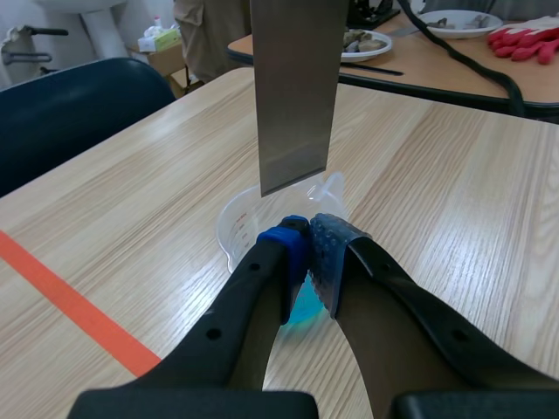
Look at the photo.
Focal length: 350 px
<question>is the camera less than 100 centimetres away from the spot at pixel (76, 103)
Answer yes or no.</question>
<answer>Yes</answer>
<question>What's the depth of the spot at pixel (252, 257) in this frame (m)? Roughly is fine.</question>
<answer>0.10 metres</answer>
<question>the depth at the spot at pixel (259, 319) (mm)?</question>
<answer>83 millimetres</answer>
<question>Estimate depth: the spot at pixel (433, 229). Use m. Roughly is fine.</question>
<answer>0.35 metres</answer>
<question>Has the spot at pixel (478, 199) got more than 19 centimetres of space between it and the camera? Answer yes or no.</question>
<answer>Yes</answer>
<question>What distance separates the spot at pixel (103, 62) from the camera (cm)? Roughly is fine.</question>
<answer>58 centimetres</answer>
